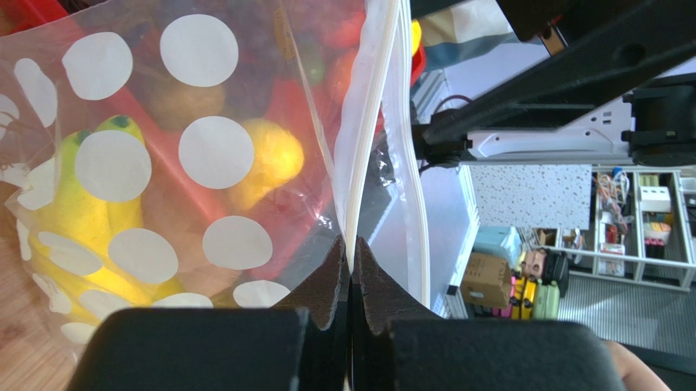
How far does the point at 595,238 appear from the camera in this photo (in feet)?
13.26

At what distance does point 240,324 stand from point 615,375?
0.113 feet

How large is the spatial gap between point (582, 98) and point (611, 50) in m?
0.03

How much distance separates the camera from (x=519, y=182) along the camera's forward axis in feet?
8.55

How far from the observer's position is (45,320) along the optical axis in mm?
242

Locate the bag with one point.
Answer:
(204, 155)

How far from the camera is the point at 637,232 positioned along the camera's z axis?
387.5 cm

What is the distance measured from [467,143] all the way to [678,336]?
452.6cm

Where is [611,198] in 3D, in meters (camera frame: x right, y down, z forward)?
(3.052, -0.007, 4.124)

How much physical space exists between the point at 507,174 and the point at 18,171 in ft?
9.07

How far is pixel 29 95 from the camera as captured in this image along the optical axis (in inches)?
8.49

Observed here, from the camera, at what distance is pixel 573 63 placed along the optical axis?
5.26 inches

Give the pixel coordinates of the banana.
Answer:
(78, 203)

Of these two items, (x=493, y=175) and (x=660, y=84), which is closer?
(x=660, y=84)

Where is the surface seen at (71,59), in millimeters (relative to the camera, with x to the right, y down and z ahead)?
(-177, -88, 219)

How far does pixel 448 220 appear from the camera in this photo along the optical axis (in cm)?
90.1

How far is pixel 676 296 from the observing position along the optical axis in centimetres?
367.2

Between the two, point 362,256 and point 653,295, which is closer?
point 362,256

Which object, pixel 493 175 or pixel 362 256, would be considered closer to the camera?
pixel 362 256
